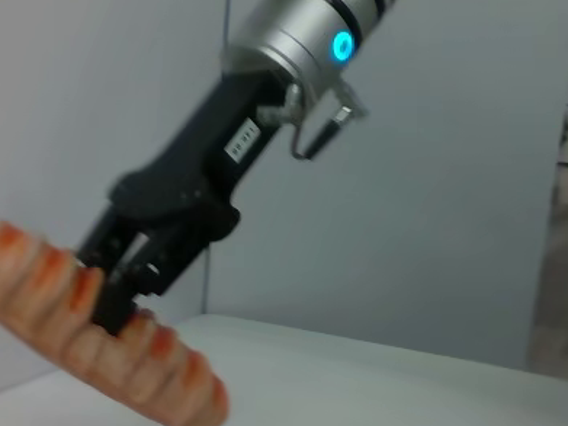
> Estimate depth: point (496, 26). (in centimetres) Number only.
94.1
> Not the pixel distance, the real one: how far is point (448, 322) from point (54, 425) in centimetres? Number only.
49.3
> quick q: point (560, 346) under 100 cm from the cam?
nope
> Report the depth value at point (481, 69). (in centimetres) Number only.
94.5
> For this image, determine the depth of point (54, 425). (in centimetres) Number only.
62.5
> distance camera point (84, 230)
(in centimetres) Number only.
75.4
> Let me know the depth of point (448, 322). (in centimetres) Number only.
97.6
